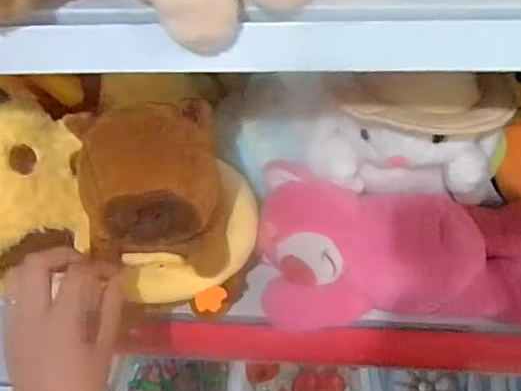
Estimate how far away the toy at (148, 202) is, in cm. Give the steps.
Opposite edges: (148, 102), (187, 301)
Real size: about 17.0 cm
Apparent size = sqrt((187 - 148)^2 + (301 - 102)^2) = 203 px
Focal length: about 580 px
Distance from the camera = focal length * real size / apparent size = 580 * 17.0 / 203 = 48.6 cm
